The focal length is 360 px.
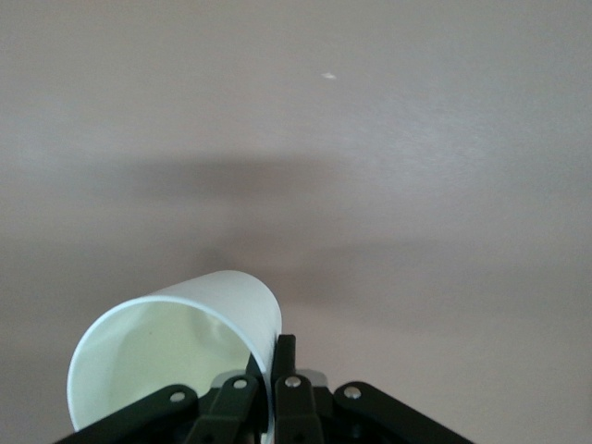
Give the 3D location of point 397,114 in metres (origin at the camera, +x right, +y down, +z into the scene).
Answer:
(0.069, -0.077, 0.250)

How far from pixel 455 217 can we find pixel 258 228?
0.475 ft

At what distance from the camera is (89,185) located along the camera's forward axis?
0.900ft

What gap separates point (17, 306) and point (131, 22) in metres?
0.246

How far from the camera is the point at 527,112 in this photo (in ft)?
0.800

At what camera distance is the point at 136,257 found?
0.281 metres

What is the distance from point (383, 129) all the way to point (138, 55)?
184mm

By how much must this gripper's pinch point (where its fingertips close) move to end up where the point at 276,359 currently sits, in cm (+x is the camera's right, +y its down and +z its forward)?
(0.2, -0.7, -2.6)

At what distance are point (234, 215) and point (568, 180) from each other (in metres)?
0.240

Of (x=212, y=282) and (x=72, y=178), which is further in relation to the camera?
(x=72, y=178)

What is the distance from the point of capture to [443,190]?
0.841 feet

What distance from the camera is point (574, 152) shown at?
0.246 m

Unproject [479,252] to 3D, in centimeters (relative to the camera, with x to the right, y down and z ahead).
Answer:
(13.3, 2.1, 26.2)

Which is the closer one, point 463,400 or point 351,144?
point 351,144

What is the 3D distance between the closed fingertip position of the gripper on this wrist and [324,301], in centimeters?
11.7

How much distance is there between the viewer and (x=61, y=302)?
0.292 metres

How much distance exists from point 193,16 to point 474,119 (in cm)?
20.9

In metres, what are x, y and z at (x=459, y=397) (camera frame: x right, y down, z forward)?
(0.128, 0.138, 0.282)

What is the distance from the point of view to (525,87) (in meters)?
0.241

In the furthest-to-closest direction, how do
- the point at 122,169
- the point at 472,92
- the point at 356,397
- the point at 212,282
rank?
the point at 122,169 > the point at 472,92 > the point at 212,282 > the point at 356,397

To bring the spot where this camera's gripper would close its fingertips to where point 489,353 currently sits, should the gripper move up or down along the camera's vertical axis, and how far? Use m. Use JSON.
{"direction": "down", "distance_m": 0.041}

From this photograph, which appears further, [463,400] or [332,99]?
[463,400]

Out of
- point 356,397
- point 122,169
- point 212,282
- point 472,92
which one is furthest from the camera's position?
point 122,169

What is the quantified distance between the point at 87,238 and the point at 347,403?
257 millimetres

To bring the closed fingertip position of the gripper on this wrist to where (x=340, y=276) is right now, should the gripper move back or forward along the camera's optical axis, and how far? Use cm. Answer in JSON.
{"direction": "forward", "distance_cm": 10.8}

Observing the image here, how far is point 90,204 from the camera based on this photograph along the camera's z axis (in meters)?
0.277

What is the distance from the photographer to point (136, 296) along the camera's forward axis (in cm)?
28.7
